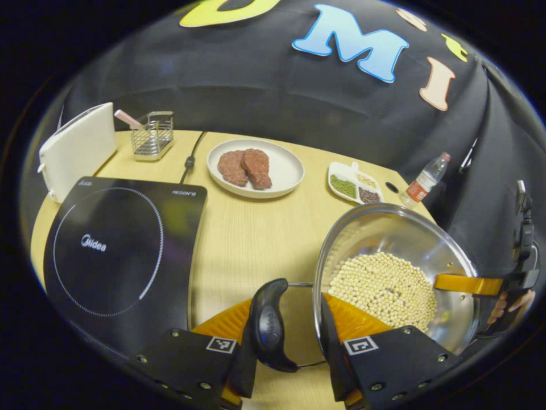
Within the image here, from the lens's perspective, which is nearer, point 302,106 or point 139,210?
point 139,210

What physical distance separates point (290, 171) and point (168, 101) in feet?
1.561

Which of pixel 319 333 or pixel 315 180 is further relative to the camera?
pixel 315 180

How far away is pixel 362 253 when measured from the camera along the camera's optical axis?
0.216m

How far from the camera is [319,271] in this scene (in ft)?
0.414

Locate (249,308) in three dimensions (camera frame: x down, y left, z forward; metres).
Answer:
(0.083, 0.019, 0.109)

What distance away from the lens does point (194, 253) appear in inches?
7.50

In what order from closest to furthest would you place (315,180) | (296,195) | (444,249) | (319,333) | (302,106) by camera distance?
(319,333), (444,249), (296,195), (315,180), (302,106)

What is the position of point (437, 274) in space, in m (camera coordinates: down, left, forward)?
(0.130, -0.265, 0.183)

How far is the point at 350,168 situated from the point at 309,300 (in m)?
0.438

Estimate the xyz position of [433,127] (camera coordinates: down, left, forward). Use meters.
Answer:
(-0.407, -0.694, 0.496)

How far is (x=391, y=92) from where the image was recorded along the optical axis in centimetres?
41.7

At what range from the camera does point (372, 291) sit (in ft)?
0.573

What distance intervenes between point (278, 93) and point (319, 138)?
23.1cm

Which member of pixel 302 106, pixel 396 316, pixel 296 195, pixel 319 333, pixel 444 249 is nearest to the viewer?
pixel 319 333

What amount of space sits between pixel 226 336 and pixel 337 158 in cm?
61.9

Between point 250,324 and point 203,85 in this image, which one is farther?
point 203,85

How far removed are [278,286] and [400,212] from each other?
0.655 ft

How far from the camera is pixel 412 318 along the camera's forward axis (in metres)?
0.141

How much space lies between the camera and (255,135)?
0.565 meters

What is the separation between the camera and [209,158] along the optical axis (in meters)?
0.362

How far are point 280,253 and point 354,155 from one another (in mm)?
570

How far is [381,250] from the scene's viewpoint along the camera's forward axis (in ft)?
0.730
